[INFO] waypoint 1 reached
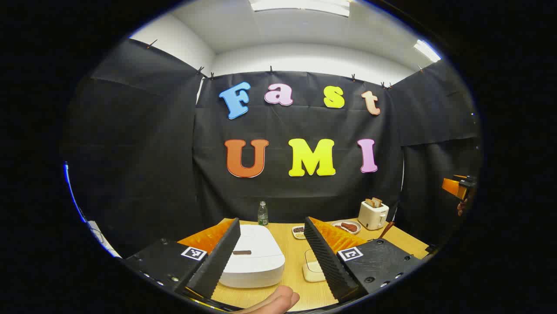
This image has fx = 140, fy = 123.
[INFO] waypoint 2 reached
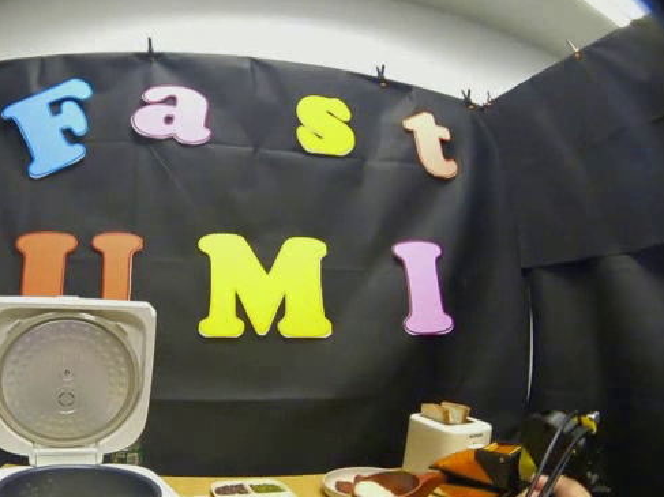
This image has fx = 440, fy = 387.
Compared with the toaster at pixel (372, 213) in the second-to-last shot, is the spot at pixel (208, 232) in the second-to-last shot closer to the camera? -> Yep
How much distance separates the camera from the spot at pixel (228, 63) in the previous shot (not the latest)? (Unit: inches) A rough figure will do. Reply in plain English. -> The camera is 44in from the spot at pixel (228, 63) in the previous shot (not the latest).
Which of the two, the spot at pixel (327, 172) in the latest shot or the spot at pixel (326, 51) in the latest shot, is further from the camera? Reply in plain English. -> The spot at pixel (326, 51) in the latest shot is farther.
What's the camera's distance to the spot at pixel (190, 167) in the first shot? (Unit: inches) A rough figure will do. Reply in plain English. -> Roughly 34in from the viewpoint.
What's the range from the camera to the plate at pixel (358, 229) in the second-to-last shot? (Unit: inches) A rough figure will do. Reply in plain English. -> The plate at pixel (358, 229) in the second-to-last shot sits about 23in away.
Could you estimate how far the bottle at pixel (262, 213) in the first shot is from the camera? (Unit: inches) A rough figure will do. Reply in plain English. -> Its depth is about 28in.
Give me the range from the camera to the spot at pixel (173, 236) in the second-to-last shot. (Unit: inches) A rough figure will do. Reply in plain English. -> Around 23in.
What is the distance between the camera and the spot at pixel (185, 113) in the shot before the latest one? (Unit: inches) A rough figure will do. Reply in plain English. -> I'd say 31in.
